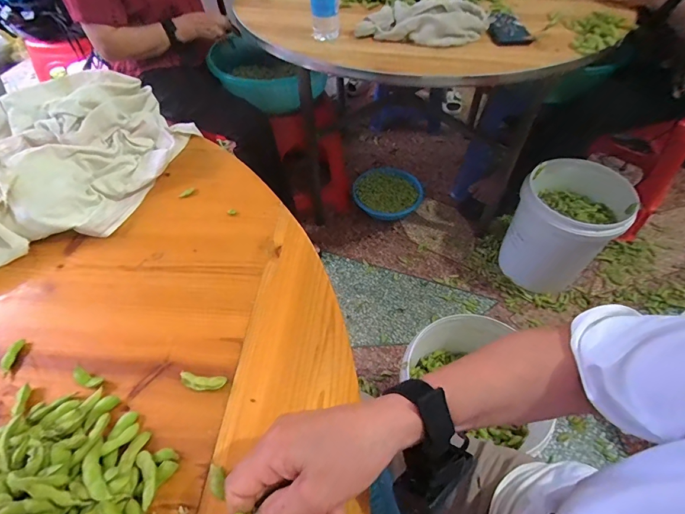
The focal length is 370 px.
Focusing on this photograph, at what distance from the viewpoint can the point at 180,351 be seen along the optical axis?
380 millimetres

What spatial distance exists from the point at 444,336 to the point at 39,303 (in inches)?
32.33

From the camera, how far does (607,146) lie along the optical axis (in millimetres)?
1723

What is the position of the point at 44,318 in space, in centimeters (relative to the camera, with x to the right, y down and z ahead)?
(-33.3, 6.8, 40.9)

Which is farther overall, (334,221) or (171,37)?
(334,221)

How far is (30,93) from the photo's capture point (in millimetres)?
520

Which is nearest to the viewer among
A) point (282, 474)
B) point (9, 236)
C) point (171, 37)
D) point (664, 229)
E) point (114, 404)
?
point (282, 474)

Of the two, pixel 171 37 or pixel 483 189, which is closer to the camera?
pixel 171 37

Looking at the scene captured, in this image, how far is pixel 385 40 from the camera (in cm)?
88.0

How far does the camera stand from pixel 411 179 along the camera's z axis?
1592 mm

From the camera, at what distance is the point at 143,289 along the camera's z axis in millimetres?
427

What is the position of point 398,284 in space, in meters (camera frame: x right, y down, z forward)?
(0.204, 0.100, 1.339)

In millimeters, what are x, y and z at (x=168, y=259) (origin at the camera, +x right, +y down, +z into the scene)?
(-216, 3, 455)

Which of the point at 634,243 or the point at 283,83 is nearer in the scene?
the point at 283,83

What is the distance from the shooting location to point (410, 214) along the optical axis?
1518 mm

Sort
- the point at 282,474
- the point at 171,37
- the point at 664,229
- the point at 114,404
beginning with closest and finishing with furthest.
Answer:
the point at 282,474, the point at 114,404, the point at 171,37, the point at 664,229

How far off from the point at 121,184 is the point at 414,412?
494 millimetres

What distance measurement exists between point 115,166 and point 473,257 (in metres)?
1.23

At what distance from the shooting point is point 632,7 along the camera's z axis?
4.183 ft

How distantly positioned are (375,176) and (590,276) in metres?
0.93

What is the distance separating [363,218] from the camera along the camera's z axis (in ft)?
4.93

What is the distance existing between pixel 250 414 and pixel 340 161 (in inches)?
46.95

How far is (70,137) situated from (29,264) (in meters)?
0.18
